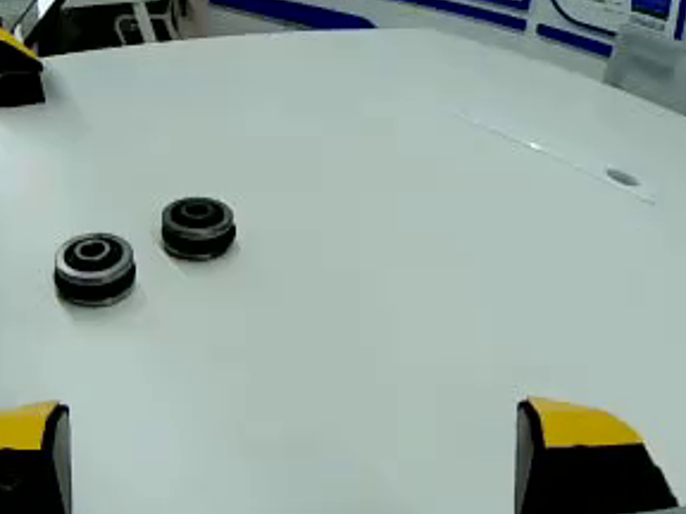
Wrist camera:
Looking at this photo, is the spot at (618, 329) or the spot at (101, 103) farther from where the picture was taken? The spot at (101, 103)
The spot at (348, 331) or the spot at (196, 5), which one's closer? The spot at (348, 331)
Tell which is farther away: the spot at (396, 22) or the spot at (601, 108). The spot at (396, 22)
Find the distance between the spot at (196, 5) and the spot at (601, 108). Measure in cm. About 220.4 centimetres
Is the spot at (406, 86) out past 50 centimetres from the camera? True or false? True
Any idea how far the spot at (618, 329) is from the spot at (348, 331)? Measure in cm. About 16.2 centimetres
